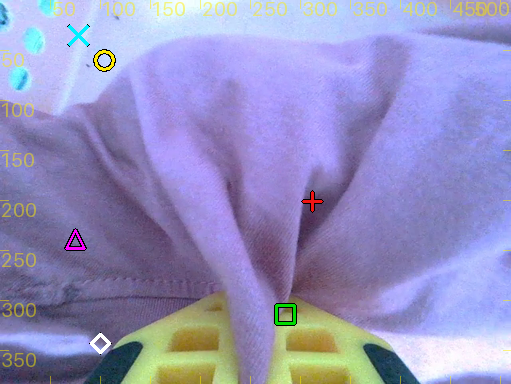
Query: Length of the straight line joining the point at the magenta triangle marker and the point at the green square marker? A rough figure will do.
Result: Approximately 7cm.
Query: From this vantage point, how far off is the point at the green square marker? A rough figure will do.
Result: Approximately 8cm.
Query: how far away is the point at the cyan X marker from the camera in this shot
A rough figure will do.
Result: Approximately 13cm.
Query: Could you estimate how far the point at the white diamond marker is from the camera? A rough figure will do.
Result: Approximately 10cm.
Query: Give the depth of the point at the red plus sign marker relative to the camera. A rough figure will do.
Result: Approximately 9cm.
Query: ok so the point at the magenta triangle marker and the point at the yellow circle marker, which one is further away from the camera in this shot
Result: The point at the yellow circle marker.
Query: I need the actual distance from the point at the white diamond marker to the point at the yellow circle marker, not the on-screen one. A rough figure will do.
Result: Approximately 11cm.
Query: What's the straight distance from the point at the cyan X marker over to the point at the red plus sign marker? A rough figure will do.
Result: Approximately 12cm.
